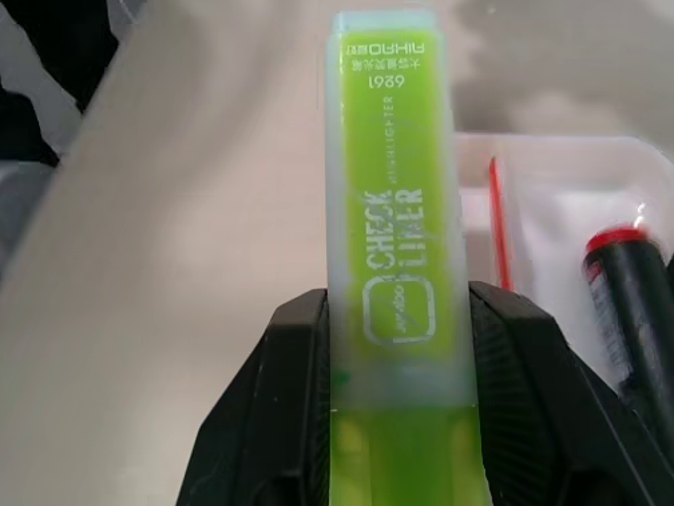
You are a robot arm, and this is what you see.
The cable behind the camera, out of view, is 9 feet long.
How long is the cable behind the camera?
9 feet
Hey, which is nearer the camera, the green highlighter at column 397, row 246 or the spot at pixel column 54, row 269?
the green highlighter at column 397, row 246
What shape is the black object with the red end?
A cylinder
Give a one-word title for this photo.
Highlighter
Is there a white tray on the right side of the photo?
Yes, there is a white tray on the right.
